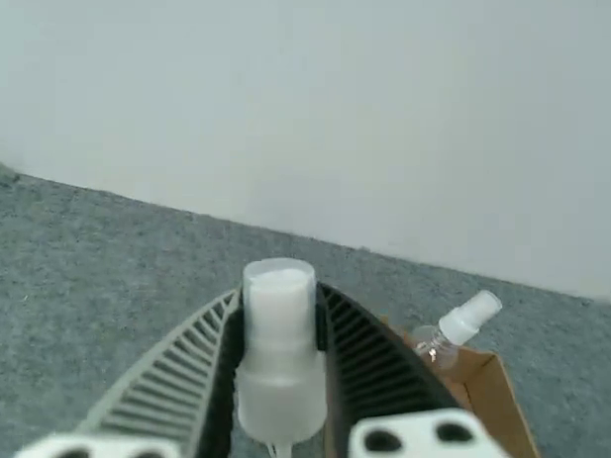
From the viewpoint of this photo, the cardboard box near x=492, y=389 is 446 millimeters away.
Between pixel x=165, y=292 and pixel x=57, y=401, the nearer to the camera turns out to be pixel x=57, y=401.
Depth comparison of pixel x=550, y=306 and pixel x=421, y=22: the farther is pixel x=550, y=306.
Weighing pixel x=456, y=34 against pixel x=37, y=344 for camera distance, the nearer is pixel x=37, y=344.
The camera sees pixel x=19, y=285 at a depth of 395 millimeters.
